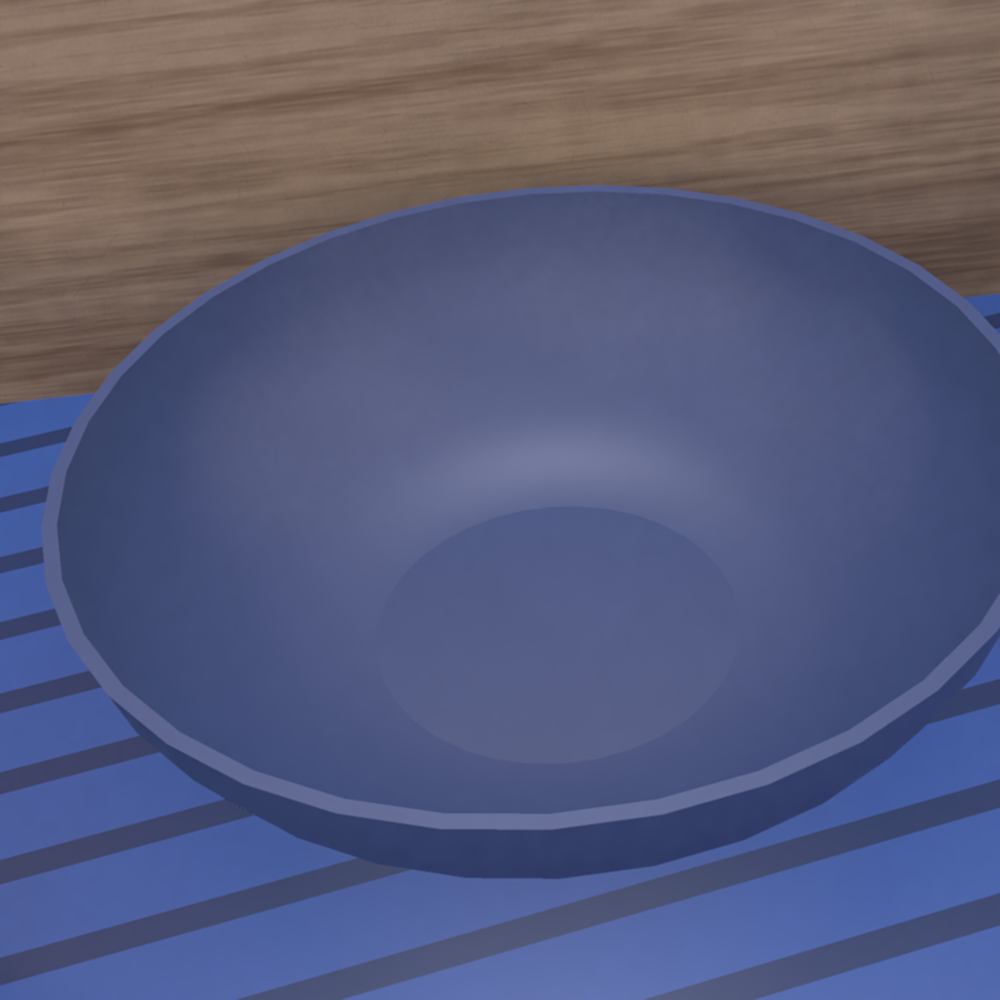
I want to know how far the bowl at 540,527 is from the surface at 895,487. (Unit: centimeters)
About 8.2cm apart.
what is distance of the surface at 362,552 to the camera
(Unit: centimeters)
Roughly 37.8cm from the viewpoint.
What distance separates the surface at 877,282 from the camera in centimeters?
36.3cm from the camera.
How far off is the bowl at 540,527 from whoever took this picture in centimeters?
I'd say 38.1cm.
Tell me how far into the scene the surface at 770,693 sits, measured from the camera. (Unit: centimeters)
Approximately 33.3cm.
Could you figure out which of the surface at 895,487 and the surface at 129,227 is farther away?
Probably the surface at 129,227.
